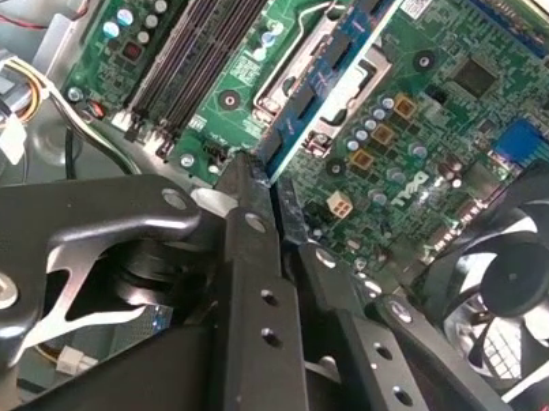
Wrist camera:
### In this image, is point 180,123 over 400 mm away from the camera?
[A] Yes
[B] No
[B]

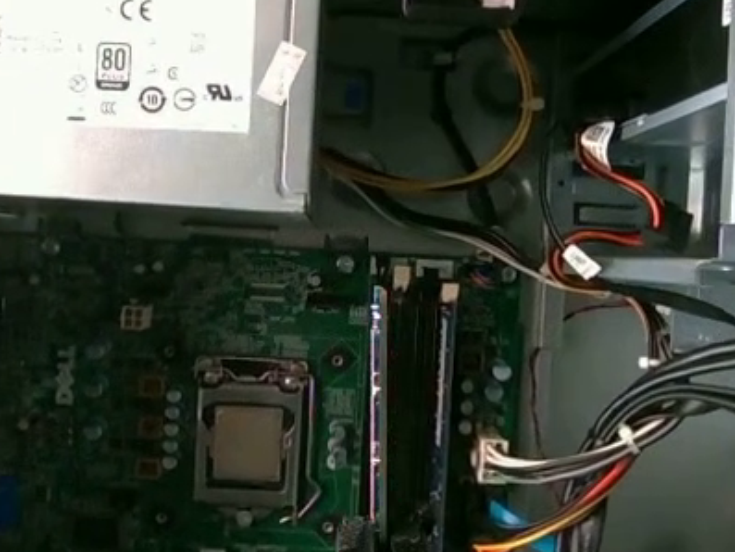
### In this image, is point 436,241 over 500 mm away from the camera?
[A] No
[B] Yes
[A]

